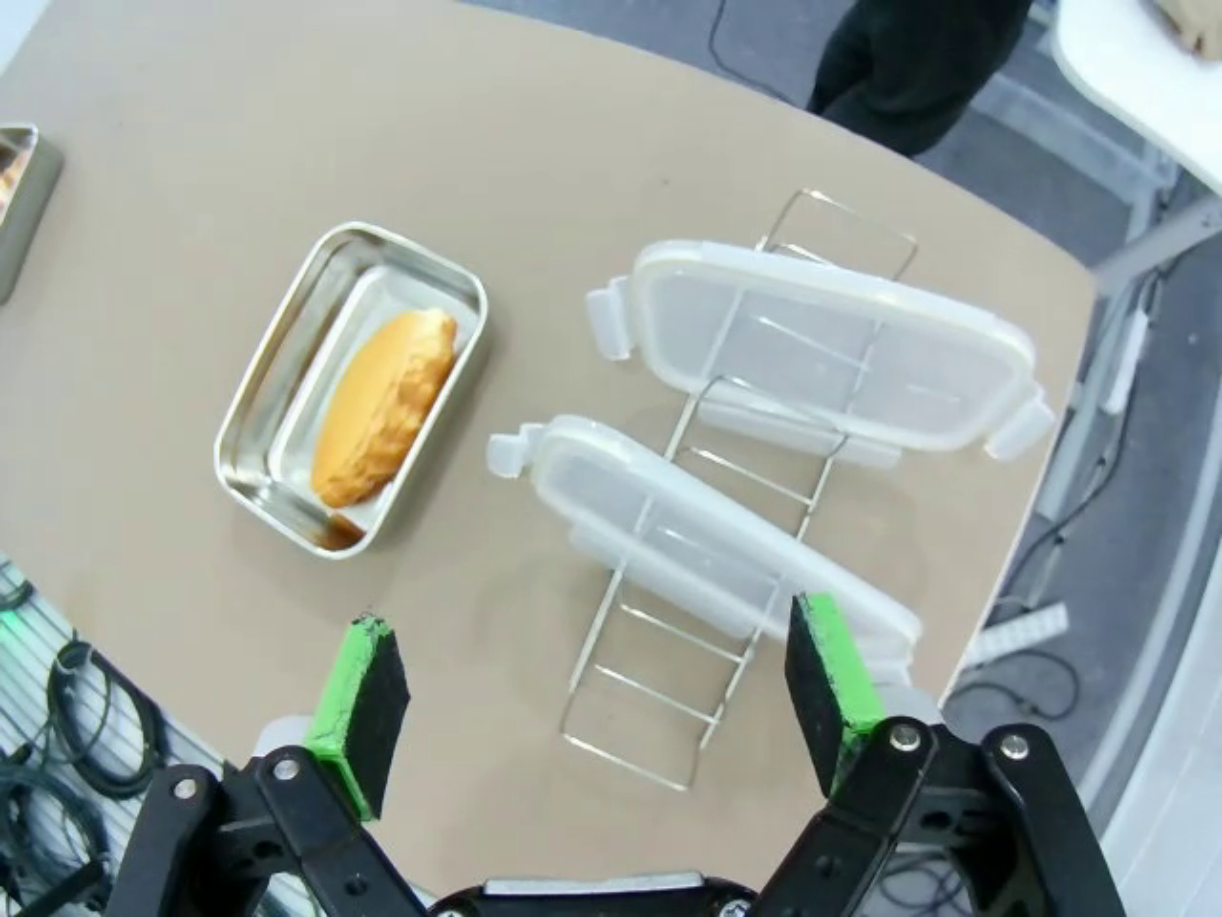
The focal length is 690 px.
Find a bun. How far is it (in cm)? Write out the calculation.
Position in the image: (386, 405)
Endpoints: (326, 505), (433, 308)
Apparent size = √((433 − 326)² + (505 − 308)²) = 224 px
True size ≈ 14.1 cm
Depth = focal length × true size ÷ apparent size = 690 × 14.1 ÷ 224 = 43.4 cm
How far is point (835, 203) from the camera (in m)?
0.435
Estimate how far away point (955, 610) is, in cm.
38.8
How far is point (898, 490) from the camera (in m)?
0.404
